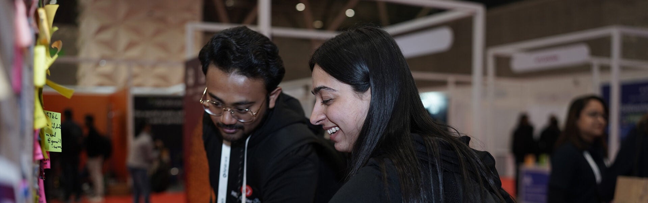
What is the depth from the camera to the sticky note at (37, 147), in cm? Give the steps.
Edges: (34, 130), (39, 160)
Actual size across the line of sight: about 4.5 cm
Size in pixels = sqrt((39 - 34)^2 + (160 - 130)^2) = 30 px
Focal length: about 560 px
Distance = focal length * actual size / size in pixels = 560 * 4.5 / 30 = 84.0 cm
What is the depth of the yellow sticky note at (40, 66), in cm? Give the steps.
Edges: (40, 45), (40, 87)
Actual size across the line of sight: about 5.7 cm
Size in pixels = 87 - 45 = 42 px
Distance = focal length * actual size / size in pixels = 560 * 5.7 / 42 = 76.0 cm
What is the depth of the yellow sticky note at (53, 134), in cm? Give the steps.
Edges: (52, 111), (53, 151)
Actual size across the line of sight: about 7.1 cm
Size in pixels = sqrt((53 - 52)^2 + (151 - 111)^2) = 40 px
Distance = focal length * actual size / size in pixels = 560 * 7.1 / 40 = 99.4 cm
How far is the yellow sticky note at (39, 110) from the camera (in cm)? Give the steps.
Edges: (38, 88), (38, 129)
Actual size across the line of sight: about 5.7 cm
Size in pixels = 129 - 88 = 41 px
Distance = focal length * actual size / size in pixels = 560 * 5.7 / 41 = 77.9 cm
